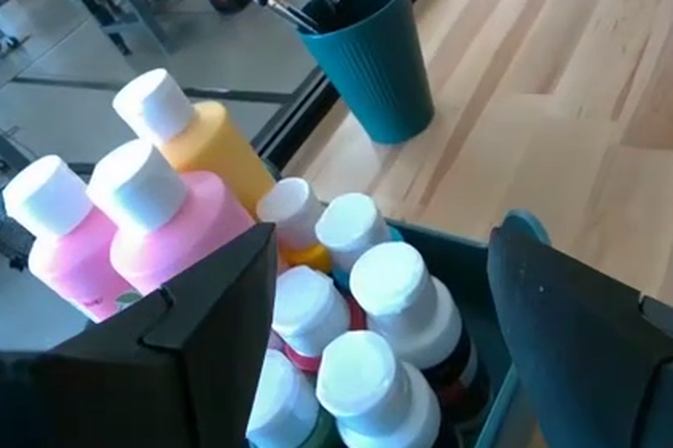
- Looking at the gripper, is the pink bottle seen at 177,212 off to its left or its right?
- In this image, the pink bottle seen at 177,212 sits on the gripper's left.
- how far ahead of the gripper tips is the pink bottle seen at 177,212 along its axis
- Ignoring sideways offset, the pink bottle seen at 177,212 is ahead of the fingertips along the gripper's pointing direction by 6.6 centimeters.
- The white-capped small paint bottle seen at 375,394: how far in front of the fingers, along the direction the hand points?
- Only counting the approach direction, the white-capped small paint bottle seen at 375,394 is forward of the fingertip plane by 2.1 centimeters.
- How far must the jaws travel forward to reach the level of the teal cup?
- The approach-axis offset between the TCP and the teal cup is 23.7 centimeters.
- In the gripper frame, where vertically is the white-capped small paint bottle seen at 375,394 compared with the gripper's line of pointing?
- Viewed through the wrist-mounted camera, the white-capped small paint bottle seen at 375,394 is displaced vertically from the gripper's boresight by 5.7 centimeters down.
